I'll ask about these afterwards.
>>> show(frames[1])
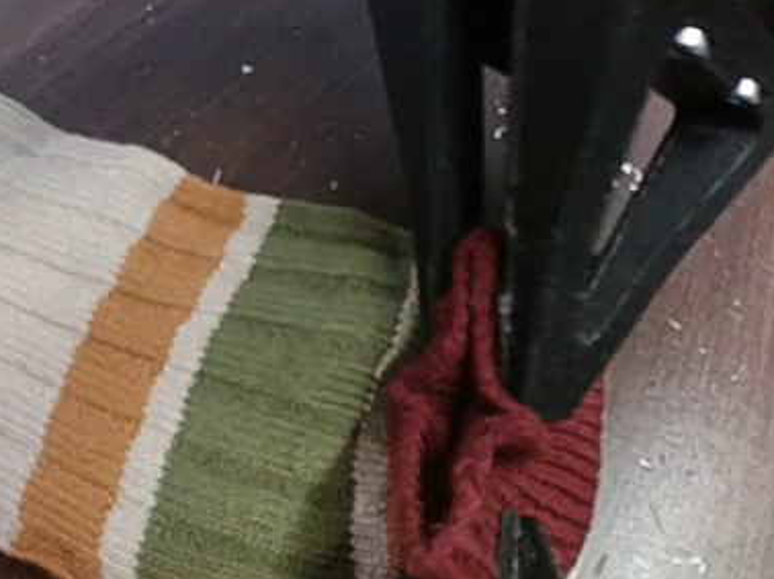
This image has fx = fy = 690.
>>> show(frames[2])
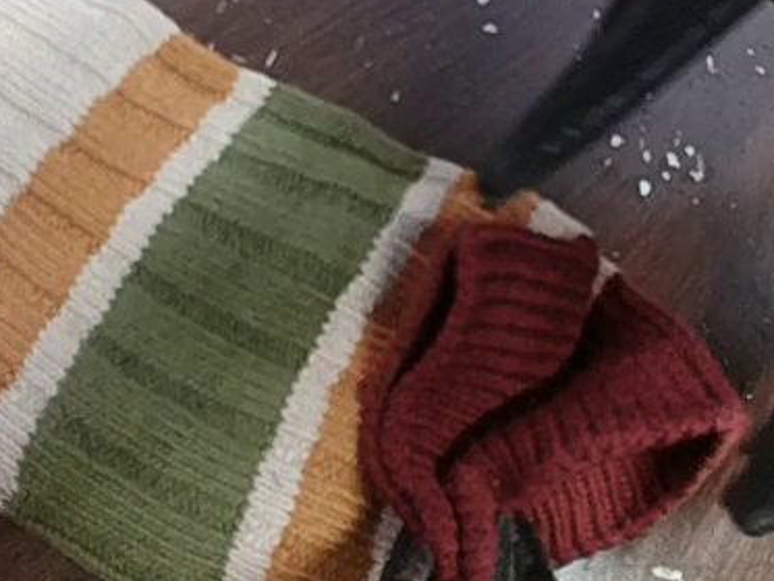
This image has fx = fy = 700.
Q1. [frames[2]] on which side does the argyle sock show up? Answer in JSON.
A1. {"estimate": "right"}

